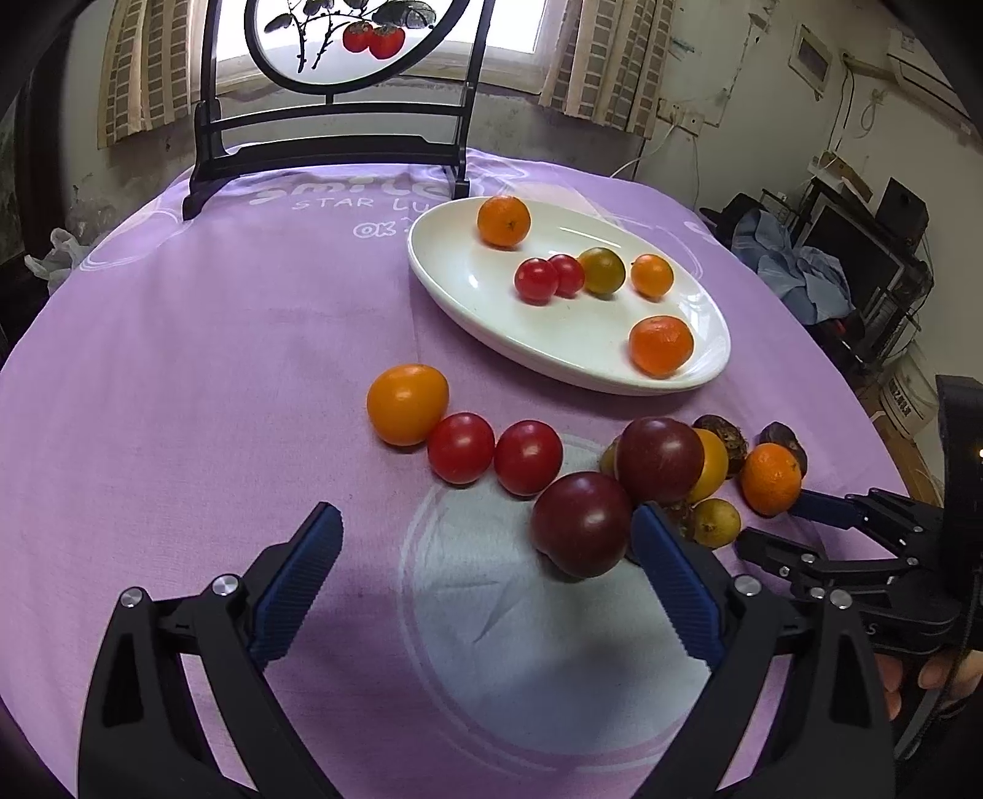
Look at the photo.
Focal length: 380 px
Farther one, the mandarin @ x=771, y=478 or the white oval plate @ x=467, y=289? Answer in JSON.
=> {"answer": "white oval plate"}
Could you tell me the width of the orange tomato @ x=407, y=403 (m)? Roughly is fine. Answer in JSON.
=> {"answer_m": 0.04}
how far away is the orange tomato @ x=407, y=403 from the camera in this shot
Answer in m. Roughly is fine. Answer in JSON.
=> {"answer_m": 0.16}
